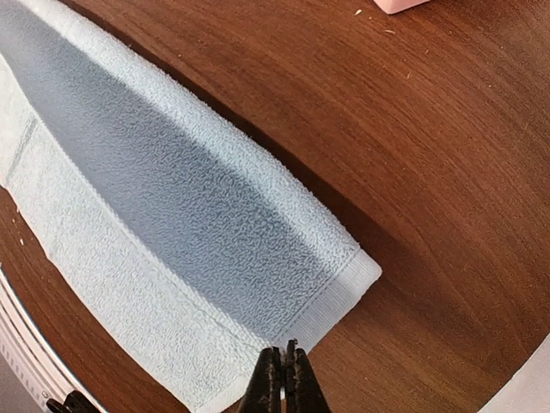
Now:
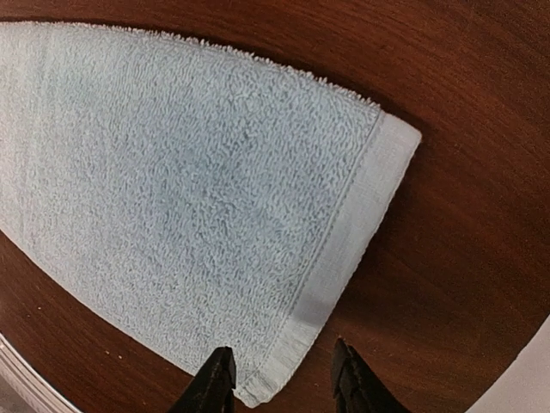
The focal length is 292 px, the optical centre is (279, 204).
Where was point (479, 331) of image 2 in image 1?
[490, 348]
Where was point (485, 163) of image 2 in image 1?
[514, 226]
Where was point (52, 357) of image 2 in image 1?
[77, 325]
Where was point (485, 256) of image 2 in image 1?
[504, 290]
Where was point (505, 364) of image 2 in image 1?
[503, 381]
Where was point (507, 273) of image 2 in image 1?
[515, 305]
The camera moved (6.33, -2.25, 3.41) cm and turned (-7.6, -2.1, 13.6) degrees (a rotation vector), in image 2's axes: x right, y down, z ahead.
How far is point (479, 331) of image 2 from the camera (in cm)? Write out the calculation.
In image 1: (490, 348)
Lens distortion: too large to triangulate
Depth ≈ 11.1 cm
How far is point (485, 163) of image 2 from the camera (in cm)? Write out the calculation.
In image 1: (514, 226)
Lens distortion: too large to triangulate
Depth ≈ 9.8 cm
